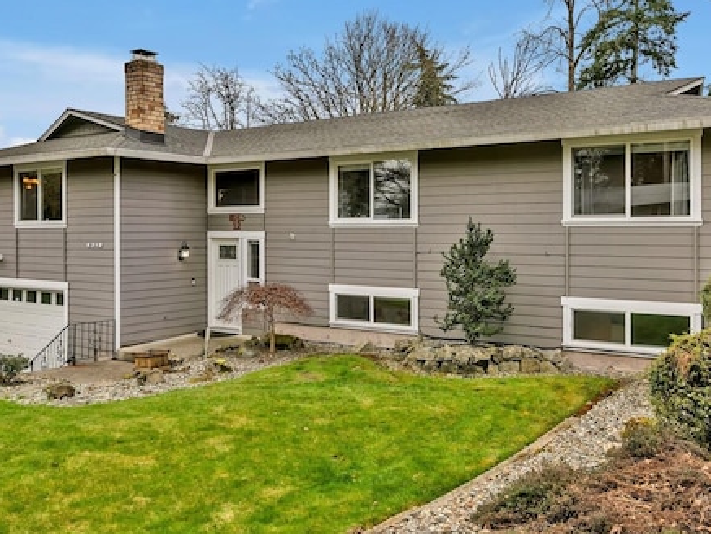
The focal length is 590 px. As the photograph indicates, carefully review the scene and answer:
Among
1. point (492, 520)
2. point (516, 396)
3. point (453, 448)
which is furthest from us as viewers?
point (516, 396)

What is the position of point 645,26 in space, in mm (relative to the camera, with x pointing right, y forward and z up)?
(10857, 21903, 9010)

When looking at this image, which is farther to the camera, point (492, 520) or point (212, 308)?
point (212, 308)

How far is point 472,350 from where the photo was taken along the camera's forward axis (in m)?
9.50

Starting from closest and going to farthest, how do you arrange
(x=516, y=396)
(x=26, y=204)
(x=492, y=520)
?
(x=492, y=520)
(x=516, y=396)
(x=26, y=204)

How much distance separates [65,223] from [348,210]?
5.96 m

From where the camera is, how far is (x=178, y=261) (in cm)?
1268

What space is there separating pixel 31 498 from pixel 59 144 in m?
10.8

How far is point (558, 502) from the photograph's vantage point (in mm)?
4129

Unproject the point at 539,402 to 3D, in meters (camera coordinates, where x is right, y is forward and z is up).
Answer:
(2.24, 7.34, -1.65)

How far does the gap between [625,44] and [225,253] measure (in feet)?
57.8

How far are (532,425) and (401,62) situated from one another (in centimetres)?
2362

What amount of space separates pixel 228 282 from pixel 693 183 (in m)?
9.06

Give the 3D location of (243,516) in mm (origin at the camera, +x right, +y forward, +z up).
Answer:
(-838, 4506, -1855)

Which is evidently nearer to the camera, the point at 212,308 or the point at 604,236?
the point at 604,236

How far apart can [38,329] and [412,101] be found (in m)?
19.1

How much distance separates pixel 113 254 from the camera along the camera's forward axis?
37.5 ft

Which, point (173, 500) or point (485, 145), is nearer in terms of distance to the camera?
point (173, 500)

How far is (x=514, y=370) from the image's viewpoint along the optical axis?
9.12 m

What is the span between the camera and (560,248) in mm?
9531

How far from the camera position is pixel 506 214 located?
9960mm

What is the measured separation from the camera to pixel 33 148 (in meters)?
13.7

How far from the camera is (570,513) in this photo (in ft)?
13.2
